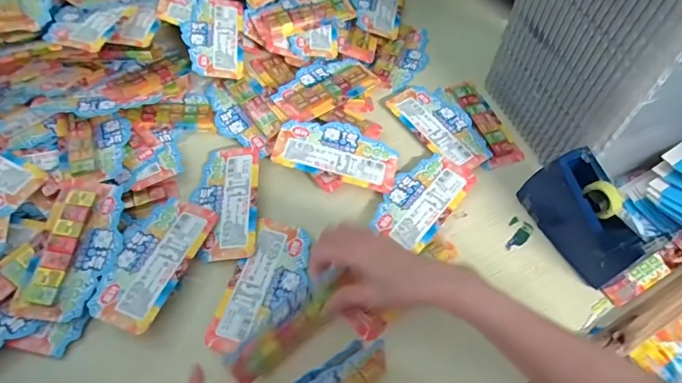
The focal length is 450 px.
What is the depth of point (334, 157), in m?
0.54
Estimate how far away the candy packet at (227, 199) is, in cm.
51.0
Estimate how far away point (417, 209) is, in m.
0.53
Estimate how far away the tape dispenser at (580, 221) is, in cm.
48.2
